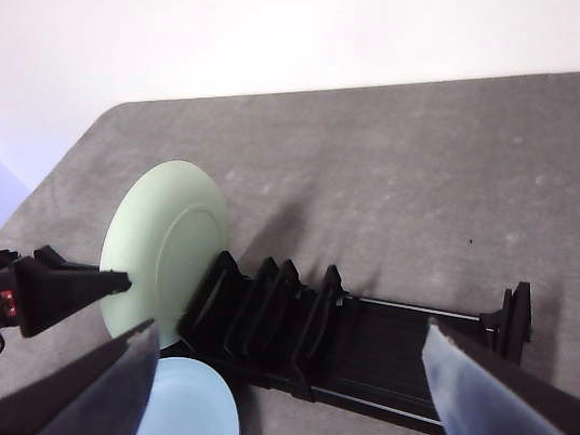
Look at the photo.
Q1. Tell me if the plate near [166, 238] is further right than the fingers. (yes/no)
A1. no

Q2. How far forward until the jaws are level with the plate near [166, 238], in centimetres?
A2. approximately 29.9 cm

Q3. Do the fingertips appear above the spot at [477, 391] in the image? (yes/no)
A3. yes

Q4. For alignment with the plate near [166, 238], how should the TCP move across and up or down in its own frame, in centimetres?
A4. left 11.5 cm, down 8.9 cm

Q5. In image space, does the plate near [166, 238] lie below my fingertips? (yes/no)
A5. no

